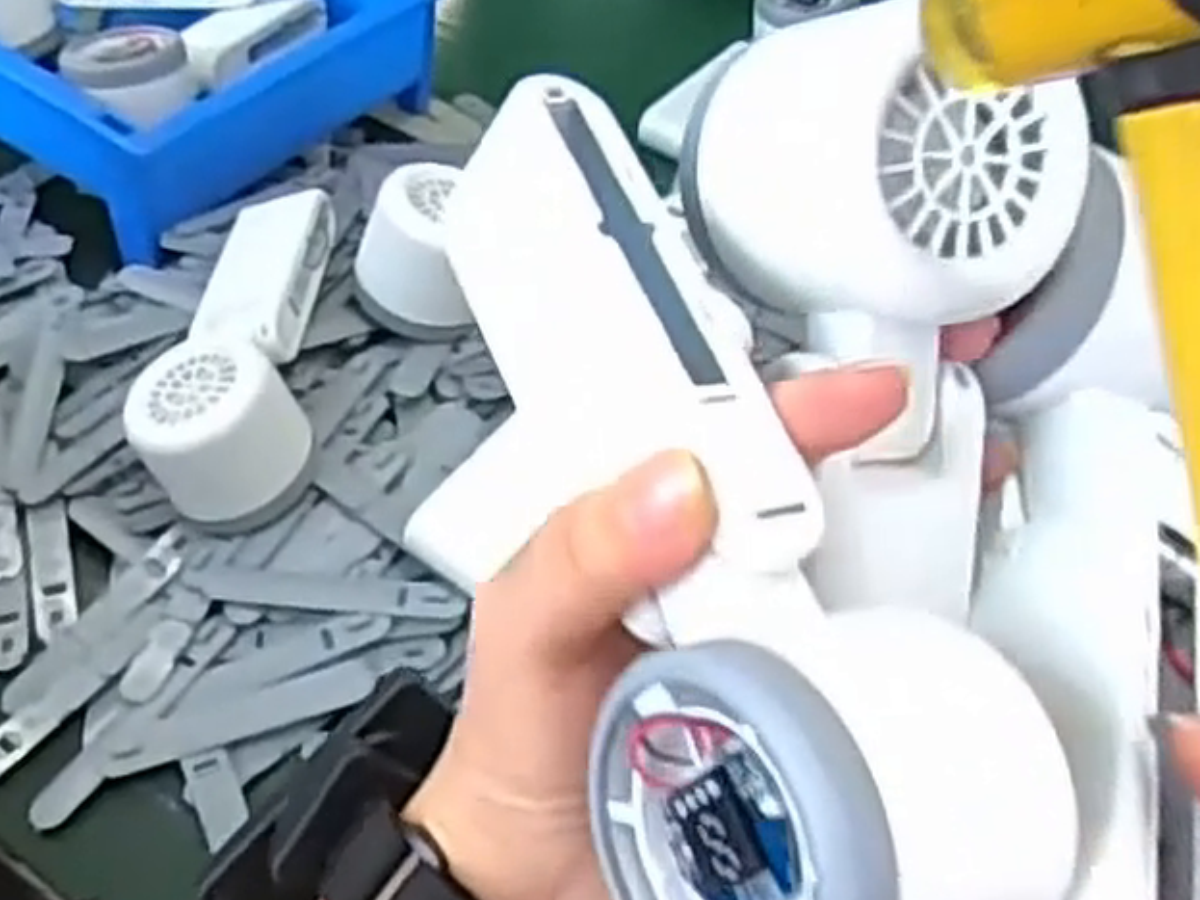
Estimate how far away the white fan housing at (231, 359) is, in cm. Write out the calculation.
Edge pixels: (250, 205), (220, 530)
Real size ~ 13.0 cm
Size in pixels = sqrt((250 - 220)**2 + (530 - 205)**2) = 326 px
Focal length ~ 1400 px
Depth = focal length * real size / size in pixels = 1400 * 13.0 / 326 = 55.8 cm
